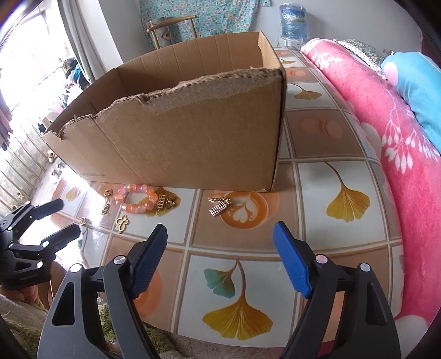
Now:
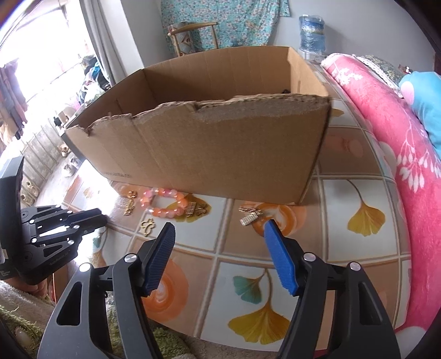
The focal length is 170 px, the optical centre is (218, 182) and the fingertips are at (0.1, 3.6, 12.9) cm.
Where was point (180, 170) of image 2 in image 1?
[145, 164]
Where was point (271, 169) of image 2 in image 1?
[232, 154]
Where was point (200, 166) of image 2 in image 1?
[162, 159]
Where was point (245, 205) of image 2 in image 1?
[214, 195]
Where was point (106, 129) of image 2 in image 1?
[74, 131]
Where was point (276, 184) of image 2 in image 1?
[240, 170]
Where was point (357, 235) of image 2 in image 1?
[338, 221]
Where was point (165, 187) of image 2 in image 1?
[136, 182]
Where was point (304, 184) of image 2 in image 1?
[273, 169]
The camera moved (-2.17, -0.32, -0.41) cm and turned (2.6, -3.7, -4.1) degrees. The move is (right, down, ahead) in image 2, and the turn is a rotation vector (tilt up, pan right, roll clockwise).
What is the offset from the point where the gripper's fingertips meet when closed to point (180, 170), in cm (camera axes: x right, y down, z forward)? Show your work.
Match in image 1: (145, 164)
Lens distortion: too large to triangulate
Depth ≈ 15.9 cm
Right of the camera = (x − centre x) × depth ÷ focal length = (180 − 218) × 15.9 ÷ 170 = -3.6 cm
Down from the camera = (y − centre y) × depth ÷ focal length = (170 − 182) × 15.9 ÷ 170 = -1.1 cm
From the fingertips = (right, down, depth) − fingertips = (-3.6, -1.1, 15.9) − (0.1, 3.6, 12.9) = (-3.7, -4.7, 3.0) cm
Would the fingertips close on that exact spot? no
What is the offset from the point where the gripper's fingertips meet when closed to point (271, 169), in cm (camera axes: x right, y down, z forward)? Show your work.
Match in image 1: (232, 154)
Lens distortion: too large to triangulate
Depth ≈ 12.5 cm
Right of the camera = (x − centre x) × depth ÷ focal length = (271 − 218) × 12.5 ÷ 170 = 3.9 cm
Down from the camera = (y − centre y) × depth ÷ focal length = (169 − 182) × 12.5 ÷ 170 = -1.0 cm
From the fingertips = (right, down, depth) − fingertips = (3.9, -1.0, 12.5) − (0.1, 3.6, 12.9) = (3.8, -4.6, -0.4) cm
Would the fingertips close on that exact spot? no
